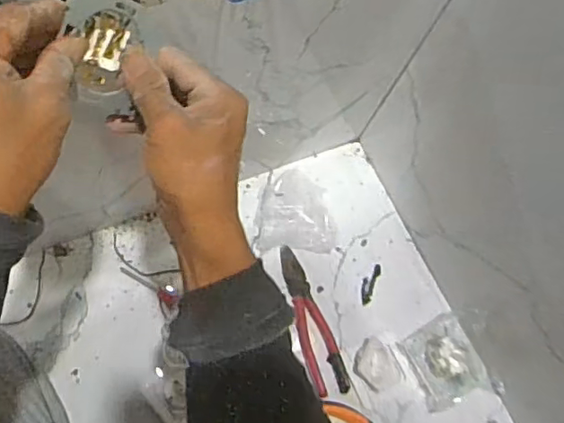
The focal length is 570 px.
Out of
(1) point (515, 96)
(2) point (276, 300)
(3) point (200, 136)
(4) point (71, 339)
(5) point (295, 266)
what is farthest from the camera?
(5) point (295, 266)

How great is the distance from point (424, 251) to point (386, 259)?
0.167 ft

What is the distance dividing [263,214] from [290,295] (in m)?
0.12

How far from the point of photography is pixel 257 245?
80.2 cm

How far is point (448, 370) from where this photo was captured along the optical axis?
75.3 centimetres

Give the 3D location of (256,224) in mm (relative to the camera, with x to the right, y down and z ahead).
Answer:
(-39, 17, 813)

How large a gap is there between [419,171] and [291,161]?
173 mm

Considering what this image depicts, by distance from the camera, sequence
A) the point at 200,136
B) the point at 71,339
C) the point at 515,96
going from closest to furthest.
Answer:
1. the point at 200,136
2. the point at 515,96
3. the point at 71,339

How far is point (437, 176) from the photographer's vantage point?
734 millimetres

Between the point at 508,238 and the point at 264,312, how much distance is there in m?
0.38

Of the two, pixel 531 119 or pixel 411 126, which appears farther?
pixel 411 126

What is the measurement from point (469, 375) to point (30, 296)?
0.56m

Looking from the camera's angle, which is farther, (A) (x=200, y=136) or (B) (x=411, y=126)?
(B) (x=411, y=126)

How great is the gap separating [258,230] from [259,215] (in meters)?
0.02

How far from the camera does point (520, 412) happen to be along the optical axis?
76.8cm

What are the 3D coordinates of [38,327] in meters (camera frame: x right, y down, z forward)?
(-0.321, 0.154, 0.715)

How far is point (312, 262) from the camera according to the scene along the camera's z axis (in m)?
0.81

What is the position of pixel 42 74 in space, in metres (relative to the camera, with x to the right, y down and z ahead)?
(-0.130, -0.075, 0.289)

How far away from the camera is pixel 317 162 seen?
2.845 feet

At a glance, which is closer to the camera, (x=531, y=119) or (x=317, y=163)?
(x=531, y=119)

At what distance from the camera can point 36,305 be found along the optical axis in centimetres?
72.3

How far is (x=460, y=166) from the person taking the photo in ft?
2.27

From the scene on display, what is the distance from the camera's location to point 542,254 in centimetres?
62.1
